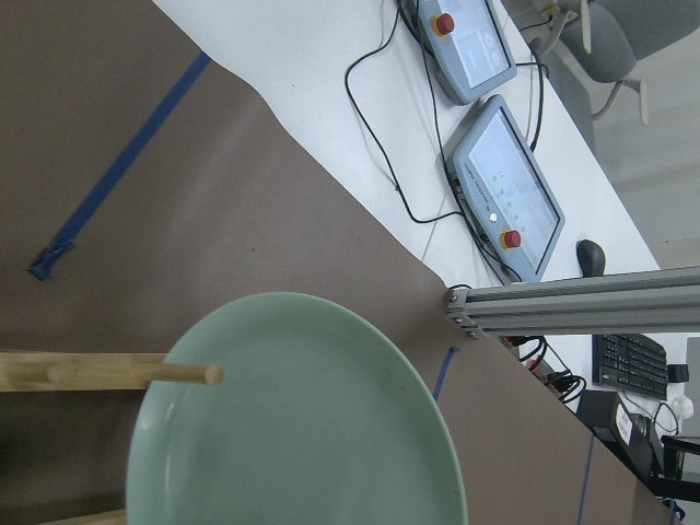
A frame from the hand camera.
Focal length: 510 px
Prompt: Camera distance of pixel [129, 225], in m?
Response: That's 0.362 m.

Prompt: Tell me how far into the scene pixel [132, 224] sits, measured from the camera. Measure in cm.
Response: 36.3 cm.

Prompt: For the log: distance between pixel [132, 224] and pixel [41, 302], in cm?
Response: I'd say 7.9 cm.

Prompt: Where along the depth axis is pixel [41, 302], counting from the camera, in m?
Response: Approximately 0.318 m.

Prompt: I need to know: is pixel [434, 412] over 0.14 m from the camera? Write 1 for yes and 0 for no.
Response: 1

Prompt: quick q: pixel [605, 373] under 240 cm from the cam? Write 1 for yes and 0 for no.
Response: 1

